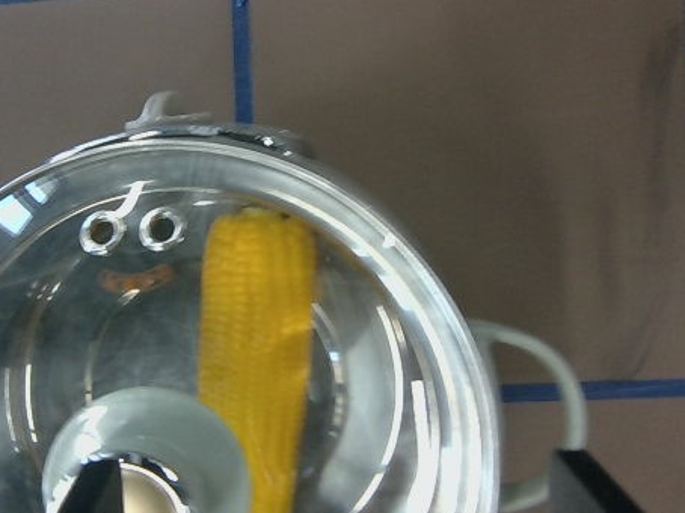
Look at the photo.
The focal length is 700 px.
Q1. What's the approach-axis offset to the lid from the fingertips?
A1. Approx. 0.199 m

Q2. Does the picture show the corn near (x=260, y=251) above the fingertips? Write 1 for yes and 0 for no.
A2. 1

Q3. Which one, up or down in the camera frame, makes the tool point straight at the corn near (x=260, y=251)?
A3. Up

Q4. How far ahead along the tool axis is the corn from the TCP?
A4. Approx. 0.134 m

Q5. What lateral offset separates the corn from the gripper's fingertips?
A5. Left: 0.020 m

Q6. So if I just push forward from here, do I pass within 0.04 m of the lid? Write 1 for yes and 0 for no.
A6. 0

